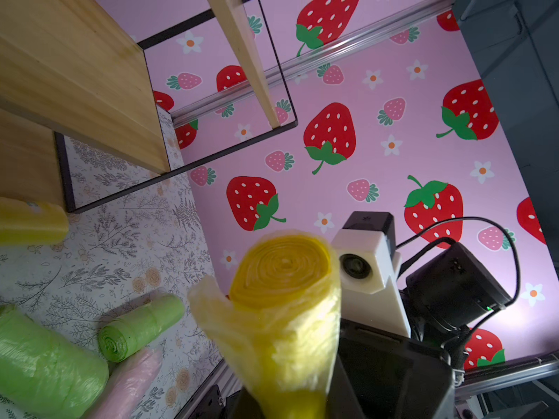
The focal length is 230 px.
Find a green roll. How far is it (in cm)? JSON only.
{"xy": [139, 326], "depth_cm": 35.4}
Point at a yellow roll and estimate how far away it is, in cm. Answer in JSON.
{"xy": [278, 346], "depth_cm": 6.7}
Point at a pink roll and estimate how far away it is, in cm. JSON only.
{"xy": [134, 374], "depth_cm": 32.5}
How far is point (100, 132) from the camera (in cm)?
23.4
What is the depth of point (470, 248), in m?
0.660
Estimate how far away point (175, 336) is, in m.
0.473
